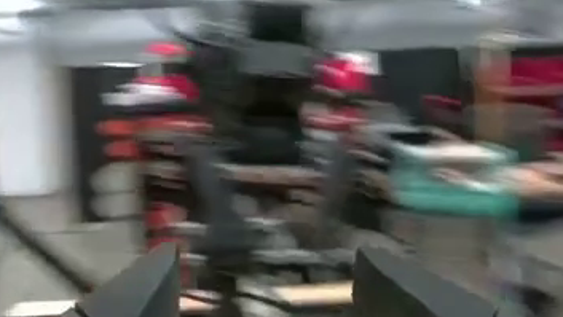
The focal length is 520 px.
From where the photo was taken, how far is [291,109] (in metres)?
0.375

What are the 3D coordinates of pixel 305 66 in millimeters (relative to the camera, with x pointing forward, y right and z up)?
(382, 16, 67)

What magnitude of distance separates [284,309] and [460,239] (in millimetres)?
275

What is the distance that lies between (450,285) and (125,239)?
3108 mm

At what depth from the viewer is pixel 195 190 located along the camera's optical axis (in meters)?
0.355

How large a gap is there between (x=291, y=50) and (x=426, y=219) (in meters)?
0.332

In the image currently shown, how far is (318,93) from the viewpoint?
373 mm

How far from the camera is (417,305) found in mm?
80

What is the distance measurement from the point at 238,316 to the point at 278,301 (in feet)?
0.219

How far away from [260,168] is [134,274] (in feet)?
0.962

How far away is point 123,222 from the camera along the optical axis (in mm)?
3018

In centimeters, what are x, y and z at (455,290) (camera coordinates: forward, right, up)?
(8.4, 2.7, -2.1)

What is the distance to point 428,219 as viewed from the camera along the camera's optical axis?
0.635m

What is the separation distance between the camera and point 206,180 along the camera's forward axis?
34.8 cm

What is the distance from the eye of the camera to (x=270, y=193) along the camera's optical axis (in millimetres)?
379

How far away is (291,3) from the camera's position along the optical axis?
1.347 ft

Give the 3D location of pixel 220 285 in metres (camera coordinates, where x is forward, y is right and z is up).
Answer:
(0.726, -0.088, -0.182)
